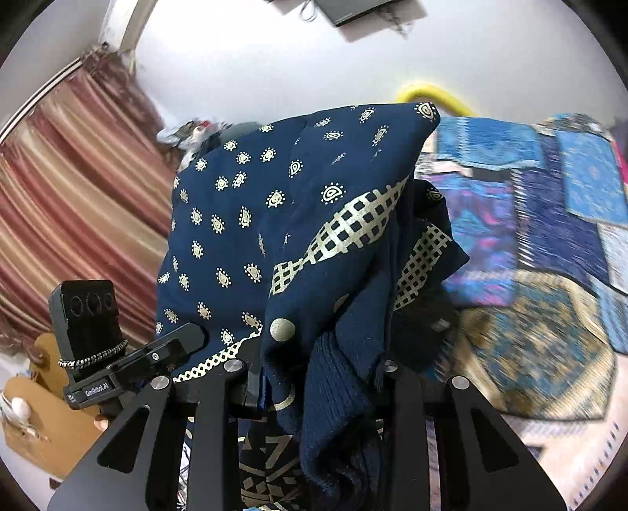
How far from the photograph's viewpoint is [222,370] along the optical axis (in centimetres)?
7.9

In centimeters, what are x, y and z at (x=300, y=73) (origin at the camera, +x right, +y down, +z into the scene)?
(-3.3, -99.4, 100.9)

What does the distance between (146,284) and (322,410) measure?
1696mm

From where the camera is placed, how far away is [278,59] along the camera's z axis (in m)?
0.96

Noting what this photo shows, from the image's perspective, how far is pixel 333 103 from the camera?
111.4 cm

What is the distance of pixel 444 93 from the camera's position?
0.80m

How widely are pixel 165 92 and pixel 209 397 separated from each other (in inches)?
83.78

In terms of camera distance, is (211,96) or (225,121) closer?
(211,96)

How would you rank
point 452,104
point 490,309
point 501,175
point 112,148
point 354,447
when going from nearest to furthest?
1. point 354,447
2. point 490,309
3. point 501,175
4. point 452,104
5. point 112,148

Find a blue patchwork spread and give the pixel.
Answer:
(550, 244)

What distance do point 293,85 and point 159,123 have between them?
116.5 centimetres

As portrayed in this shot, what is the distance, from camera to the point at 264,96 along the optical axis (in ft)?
3.94

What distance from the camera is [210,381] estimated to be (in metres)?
0.07

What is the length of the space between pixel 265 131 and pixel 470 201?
37.1 cm

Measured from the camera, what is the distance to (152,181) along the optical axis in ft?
4.58

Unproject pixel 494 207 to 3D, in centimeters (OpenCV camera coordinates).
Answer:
(31.8, -8.9, 31.3)

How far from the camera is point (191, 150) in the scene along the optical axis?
4.479ft

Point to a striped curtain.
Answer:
(79, 197)

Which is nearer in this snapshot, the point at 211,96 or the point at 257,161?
the point at 257,161
